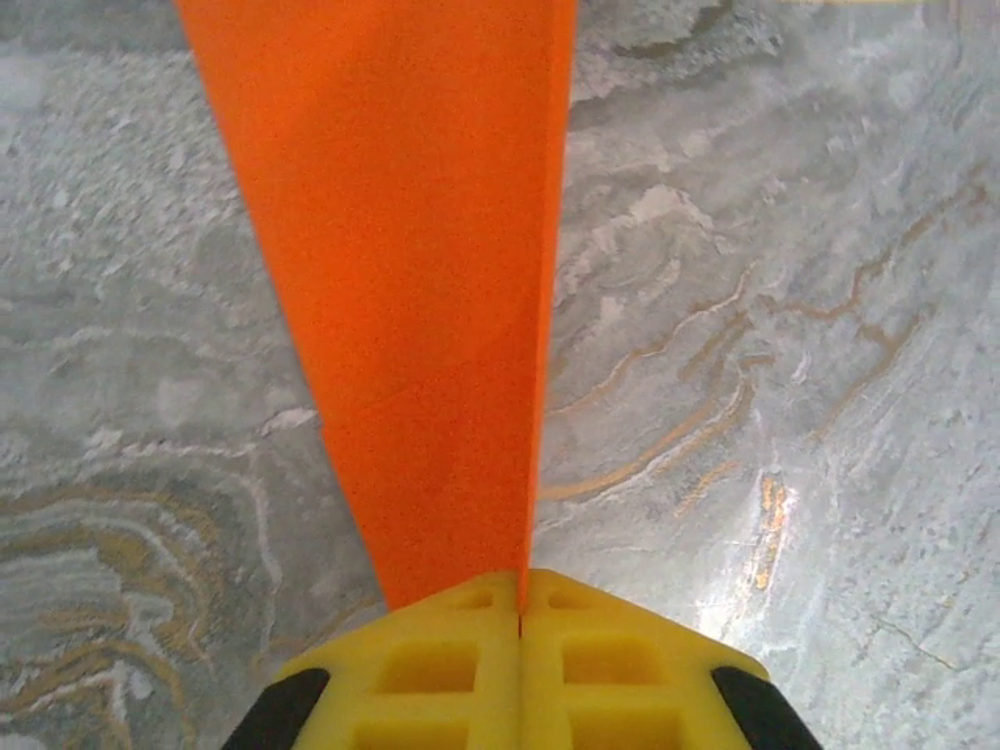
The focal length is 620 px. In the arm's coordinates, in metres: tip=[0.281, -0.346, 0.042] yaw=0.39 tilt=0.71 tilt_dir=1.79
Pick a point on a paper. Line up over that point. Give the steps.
Paper: pixel (422, 282)
Spot straight below the gripper: (499, 592)
Gap right in the image ≈ -0.016 m
Gap up in the image ≈ 0.059 m
Image right, in the arm's axes = (cos(yaw), sin(yaw)) = (cos(0.39), sin(0.39)) = (0.925, 0.380)
Image up, in the arm's axes = (-sin(yaw), cos(yaw)) = (-0.380, 0.925)
Move = gap right * image right + gap up * image up = -0.016 * (0.925, 0.380) + 0.059 * (-0.380, 0.925) = (-0.037, 0.048) m
Goal = tip + move = (0.281, -0.346) + (-0.037, 0.048) = (0.244, -0.298) m
Distance to move = sqrt((-0.037)^2 + 0.048^2) = 0.061 m
Lined up to begin with (within 0.02 m)? 0.061 >= 0.02, so no
